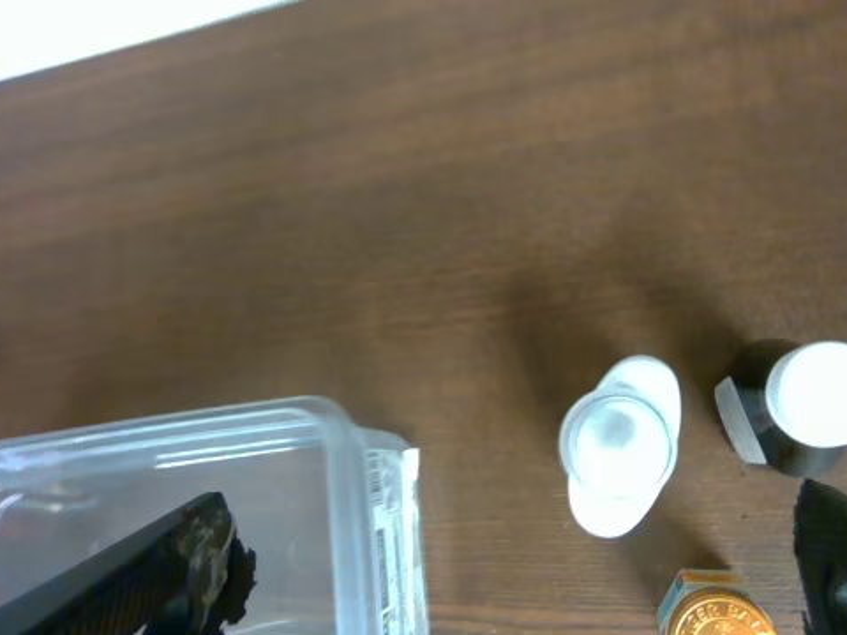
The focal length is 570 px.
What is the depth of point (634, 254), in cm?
30.1
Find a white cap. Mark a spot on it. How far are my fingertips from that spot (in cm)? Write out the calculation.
Where the fingertips would meet: pixel (489, 525), depth ≈ 9.5 cm
White cap: pixel (826, 381), depth ≈ 16.5 cm
Ahead = object depth - fingertip depth = 16.5 - 9.5 = 7.0 cm
Right of the fingertips ≈ 9.8 cm
Down from the fingertips ≈ -1.6 cm
Distance = √(ahead² + right² + down²) = √(7.0² + 9.8² + (-1.6)²) = 12.1 cm
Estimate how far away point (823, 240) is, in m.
0.28
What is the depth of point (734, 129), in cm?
30.4
